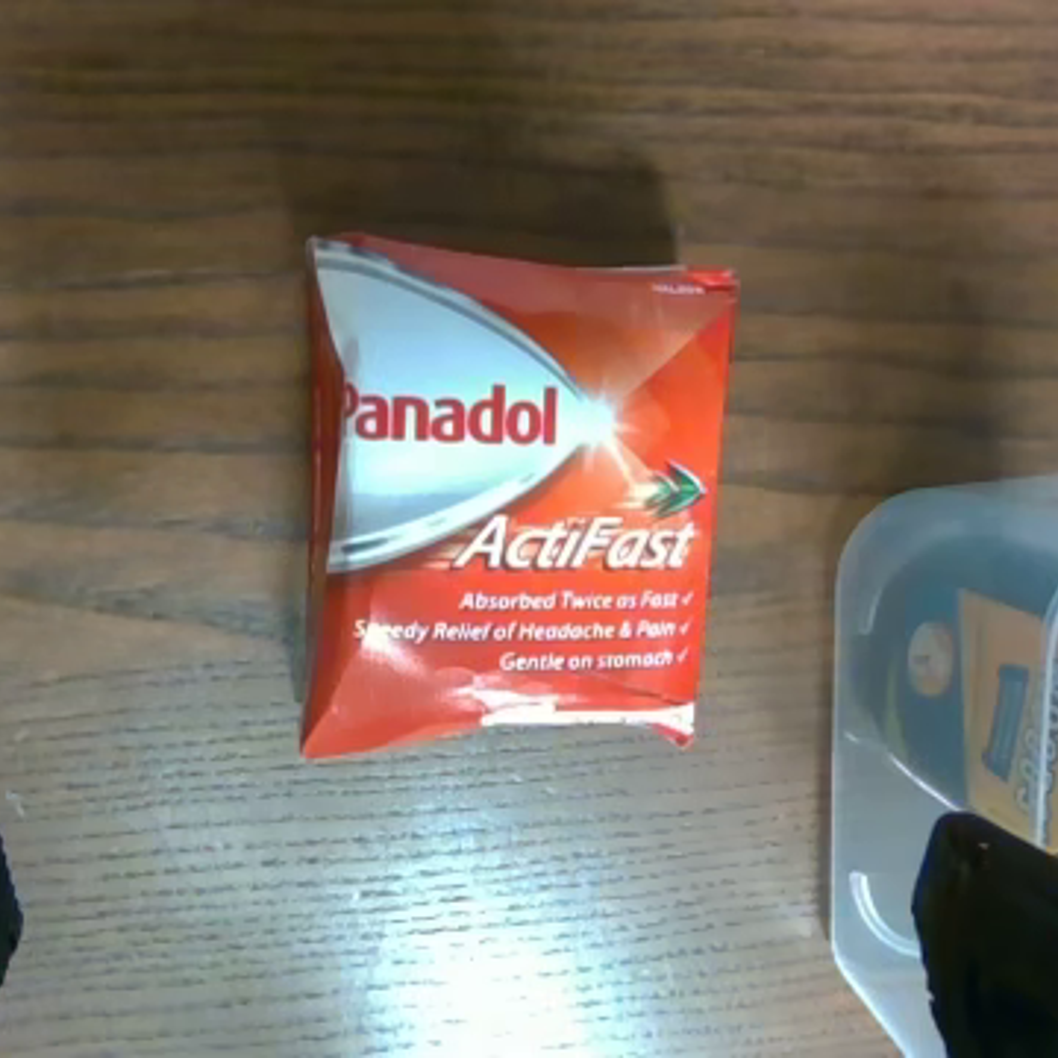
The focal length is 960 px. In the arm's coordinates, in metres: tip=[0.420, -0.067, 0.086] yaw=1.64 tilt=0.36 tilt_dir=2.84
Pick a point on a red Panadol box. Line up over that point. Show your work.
Red Panadol box: pixel (506, 504)
Spot straight below the gripper: (384, 696)
Offset right in the image ≈ 0.019 m
Offset up in the image ≈ 0.031 m
Image right, in the arm's axes = (cos(yaw), sin(yaw)) = (cos(1.64), sin(1.64)) = (-0.069, 0.998)
Image up, in the arm's axes = (-sin(yaw), cos(yaw)) = (-0.998, -0.069)
Move = offset right × image right + offset up × image up = 0.019 × (-0.069, 0.998) + 0.031 × (-0.998, -0.069) = (-0.032, 0.017) m
Target = tip + move = (0.420, -0.067) + (-0.032, 0.017) = (0.388, -0.050) m
Distance to move = √((-0.032)² + 0.017²) = 0.036 m
Lined up already (within 0.02 m)? 0.036 ≥ 0.02, so no
